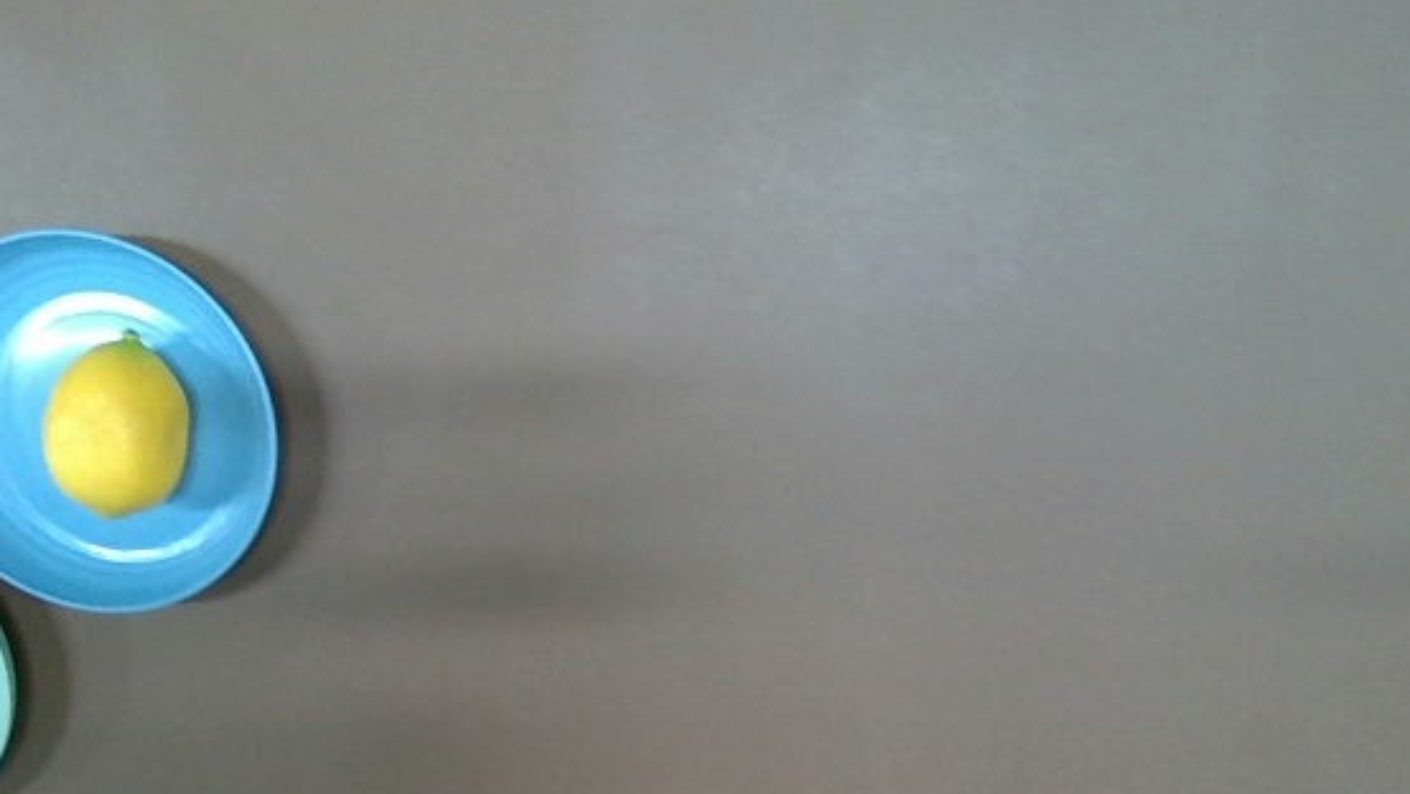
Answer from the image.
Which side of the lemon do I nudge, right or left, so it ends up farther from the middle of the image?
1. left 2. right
2. right
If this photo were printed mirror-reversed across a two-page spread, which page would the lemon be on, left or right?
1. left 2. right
2. right
